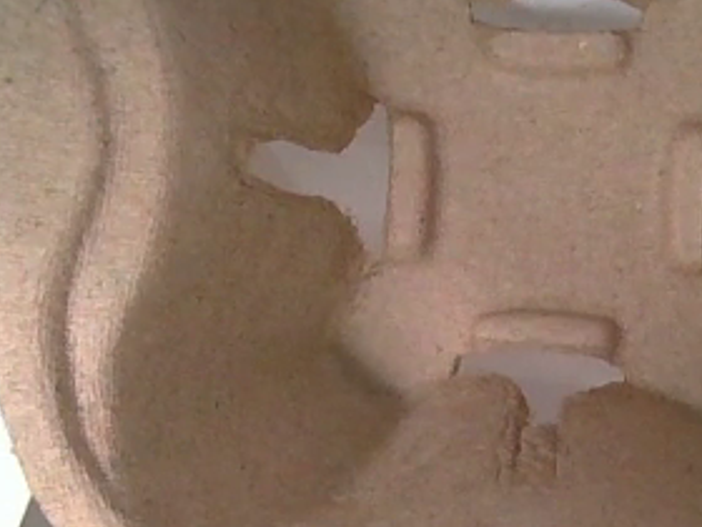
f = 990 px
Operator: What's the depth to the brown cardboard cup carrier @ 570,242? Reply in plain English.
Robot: The range from the camera to the brown cardboard cup carrier @ 570,242 is 124 mm.
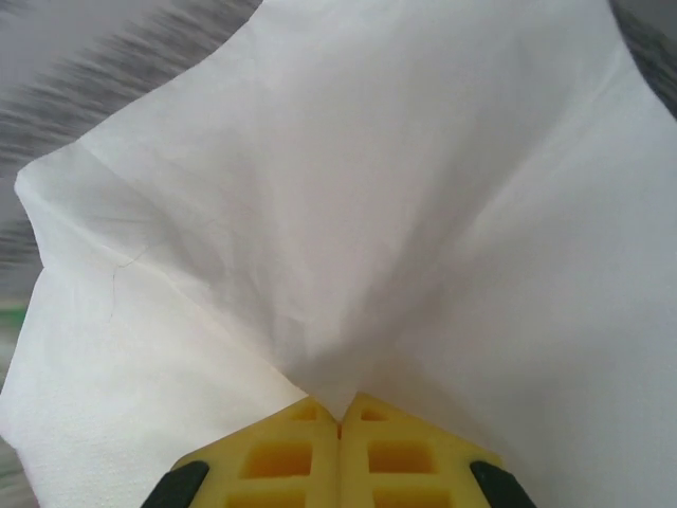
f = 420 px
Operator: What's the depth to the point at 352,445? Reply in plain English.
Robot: The range from the camera to the point at 352,445 is 68 mm.
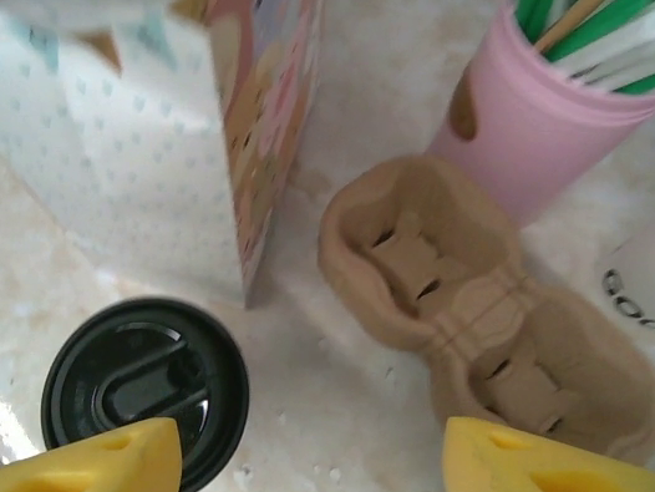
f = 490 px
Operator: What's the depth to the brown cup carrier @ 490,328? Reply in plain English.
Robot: The range from the camera to the brown cup carrier @ 490,328 is 265 mm.
